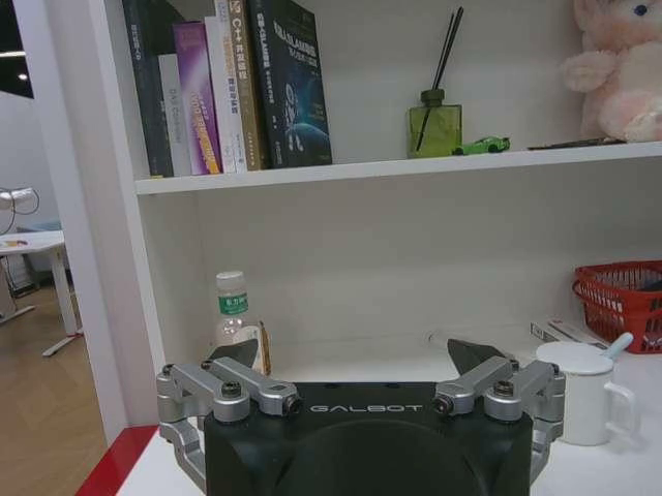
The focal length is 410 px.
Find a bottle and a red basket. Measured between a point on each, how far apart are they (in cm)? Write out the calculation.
Bottle: pixel (432, 123), depth ~ 70.3 cm
Red basket: pixel (617, 307), depth ~ 67.2 cm
Gap in the image plane ~ 43.4 cm
Depth gap = 70.3 - 67.2 = 3.1 cm
Total distance = sqrt(gap in the image plane**2 + depth gap**2) = sqrt(43.4**2 + 3.1**2) = 43.5 cm
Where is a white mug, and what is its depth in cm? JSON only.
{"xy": [590, 423], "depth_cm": 46.5}
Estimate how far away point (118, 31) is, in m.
0.50
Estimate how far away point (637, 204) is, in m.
0.78
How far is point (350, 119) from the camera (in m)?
0.73
